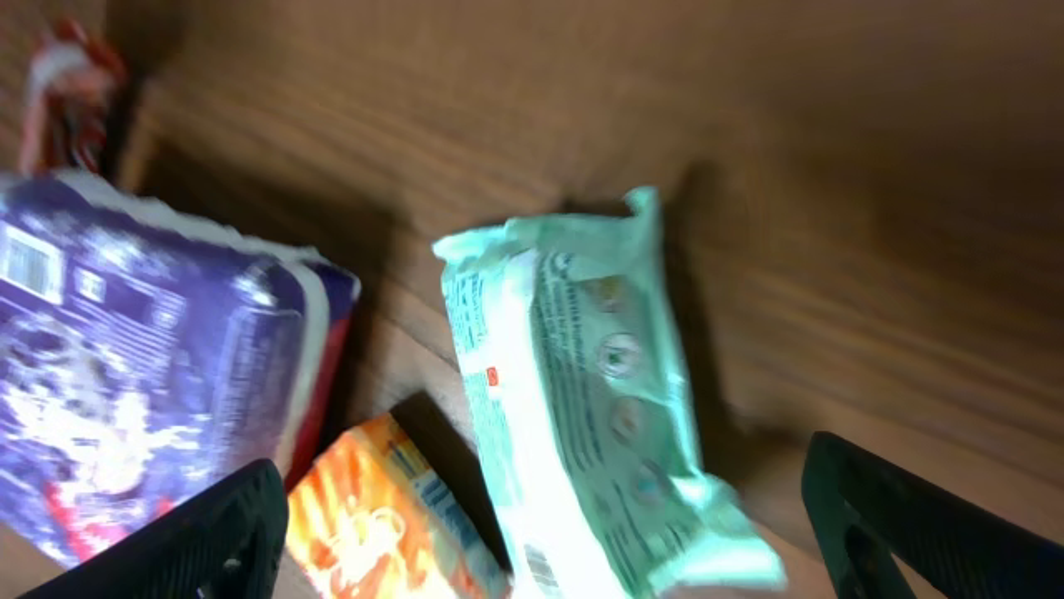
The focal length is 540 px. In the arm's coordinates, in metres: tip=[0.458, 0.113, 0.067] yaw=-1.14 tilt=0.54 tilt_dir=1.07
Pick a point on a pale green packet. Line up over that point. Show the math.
Pale green packet: pixel (625, 526)
Spot straight below the gripper: (583, 436)
Error right in the picture ≈ 0.009 m
Error up in the picture ≈ -0.023 m
Picture right, in the arm's axes = (cos(yaw), sin(yaw)) = (cos(-1.14), sin(-1.14)) = (0.418, -0.909)
Picture up, in the arm's axes = (-sin(yaw), cos(yaw)) = (0.909, 0.418)
Move = error right × picture right + error up × picture up = 0.009 × (0.418, -0.909) + (-0.023) × (0.909, 0.418) = (-0.017, -0.018) m
Goal = tip + move = (0.458, 0.113) + (-0.017, -0.018) = (0.441, 0.095) m
Length of the move = √((-0.017)² + (-0.018)²) = 0.025 m
Already lined up (within 0.02 m)? 0.025 ≥ 0.02, so no
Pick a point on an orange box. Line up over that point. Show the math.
Orange box: pixel (383, 541)
Spot straight below the gripper: (583, 436)
Error right in the picture ≈ -0.066 m
Error up in the picture ≈ -0.041 m
Picture right, in the arm's axes = (cos(yaw), sin(yaw)) = (cos(-1.14), sin(-1.14)) = (0.418, -0.909)
Picture up, in the arm's axes = (-sin(yaw), cos(yaw)) = (0.909, 0.418)
Move = error right × picture right + error up × picture up = -0.066 × (0.418, -0.909) + (-0.041) × (0.909, 0.418) = (-0.065, 0.043) m
Goal = tip + move = (0.458, 0.113) + (-0.065, 0.043) = (0.393, 0.156) m
Length of the move = √((-0.065)² + 0.043²) = 0.078 m
Already lined up (within 0.02 m)? 0.078 ≥ 0.02, so no
